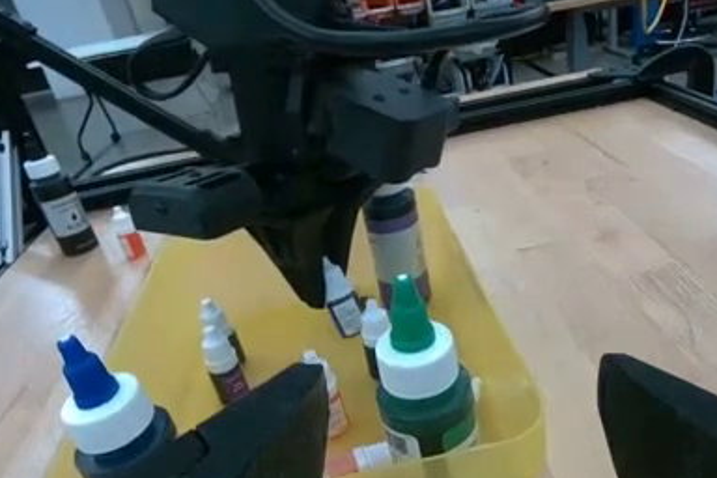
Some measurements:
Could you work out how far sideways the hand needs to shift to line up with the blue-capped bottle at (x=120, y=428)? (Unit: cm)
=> 11 left
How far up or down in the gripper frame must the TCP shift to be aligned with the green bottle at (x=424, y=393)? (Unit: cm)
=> 5 down
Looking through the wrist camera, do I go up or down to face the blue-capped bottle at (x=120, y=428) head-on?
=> down
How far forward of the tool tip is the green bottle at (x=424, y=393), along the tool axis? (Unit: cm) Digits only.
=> 7
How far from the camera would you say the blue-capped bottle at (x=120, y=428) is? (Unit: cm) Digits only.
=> 21
